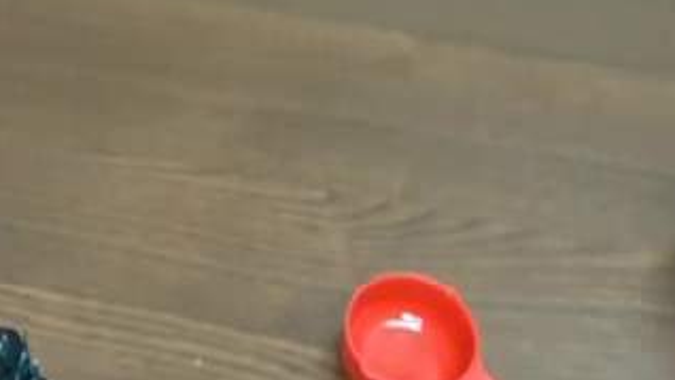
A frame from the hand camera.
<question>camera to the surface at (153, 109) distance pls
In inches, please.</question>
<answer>about 19.9 in</answer>
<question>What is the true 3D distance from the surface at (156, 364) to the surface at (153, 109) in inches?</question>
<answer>about 8.7 in</answer>
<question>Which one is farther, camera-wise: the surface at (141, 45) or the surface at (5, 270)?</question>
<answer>the surface at (141, 45)</answer>
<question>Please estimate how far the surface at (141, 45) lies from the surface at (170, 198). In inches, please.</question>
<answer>about 7.9 in</answer>
